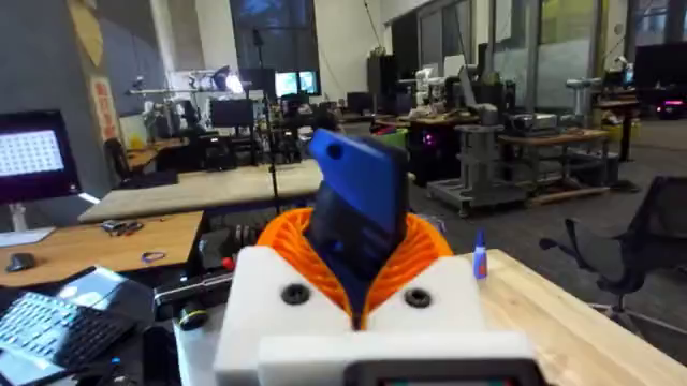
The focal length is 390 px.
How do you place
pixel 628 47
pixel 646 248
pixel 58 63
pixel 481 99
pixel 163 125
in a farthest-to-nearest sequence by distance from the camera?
pixel 628 47 → pixel 163 125 → pixel 481 99 → pixel 58 63 → pixel 646 248

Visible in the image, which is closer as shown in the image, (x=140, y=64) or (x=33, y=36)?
(x=33, y=36)

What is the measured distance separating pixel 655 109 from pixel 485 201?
3.008 meters

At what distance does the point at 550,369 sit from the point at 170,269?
1.137 metres

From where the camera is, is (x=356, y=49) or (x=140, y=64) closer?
(x=140, y=64)

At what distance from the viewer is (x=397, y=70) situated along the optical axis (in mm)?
6089

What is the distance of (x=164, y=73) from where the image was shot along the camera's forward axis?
17.020 ft

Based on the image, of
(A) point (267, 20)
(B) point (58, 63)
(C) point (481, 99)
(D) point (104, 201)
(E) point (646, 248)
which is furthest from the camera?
(A) point (267, 20)

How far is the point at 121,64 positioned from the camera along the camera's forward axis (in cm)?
386.6

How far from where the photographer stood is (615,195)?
368.2 centimetres

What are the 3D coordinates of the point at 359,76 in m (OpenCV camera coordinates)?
(0.184, -1.823, 6.445)

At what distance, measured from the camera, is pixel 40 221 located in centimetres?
204.0

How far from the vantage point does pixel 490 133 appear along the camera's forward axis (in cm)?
335.4

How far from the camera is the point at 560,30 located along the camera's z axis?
190.82 inches

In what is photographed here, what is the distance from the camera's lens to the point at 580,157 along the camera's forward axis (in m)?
3.846

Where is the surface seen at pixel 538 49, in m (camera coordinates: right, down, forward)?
(2.458, -1.784, 5.074)

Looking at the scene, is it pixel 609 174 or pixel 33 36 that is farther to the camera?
pixel 609 174

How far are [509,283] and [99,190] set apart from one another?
2639mm

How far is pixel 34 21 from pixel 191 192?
1389 millimetres

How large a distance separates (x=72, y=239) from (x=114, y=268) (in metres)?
0.448

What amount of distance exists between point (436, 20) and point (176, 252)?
5.443 metres

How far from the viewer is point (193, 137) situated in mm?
3795

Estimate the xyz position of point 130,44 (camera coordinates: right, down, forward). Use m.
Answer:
(-2.311, -1.526, 4.178)
